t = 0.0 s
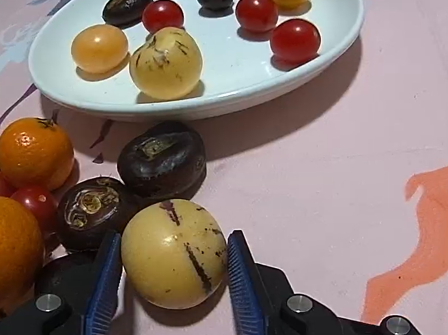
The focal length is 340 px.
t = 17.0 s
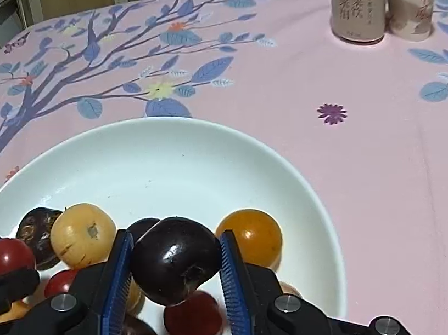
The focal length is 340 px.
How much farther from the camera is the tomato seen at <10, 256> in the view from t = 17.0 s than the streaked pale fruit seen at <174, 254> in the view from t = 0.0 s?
0.058 m
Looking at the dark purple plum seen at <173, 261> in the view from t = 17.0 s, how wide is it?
approx. 0.031 m
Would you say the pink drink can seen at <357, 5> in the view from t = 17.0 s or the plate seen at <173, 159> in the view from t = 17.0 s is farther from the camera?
the pink drink can
